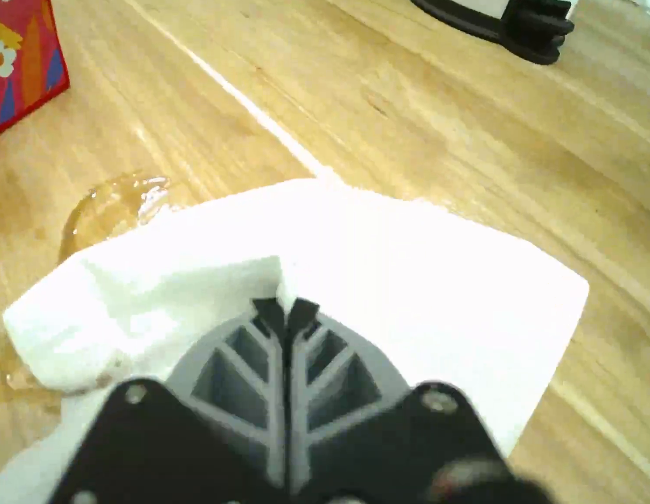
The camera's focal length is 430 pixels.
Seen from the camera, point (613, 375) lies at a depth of 182 mm.
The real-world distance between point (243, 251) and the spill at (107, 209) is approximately 88 mm.
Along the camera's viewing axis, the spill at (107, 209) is 178 mm out.
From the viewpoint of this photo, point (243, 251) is 129 mm away.
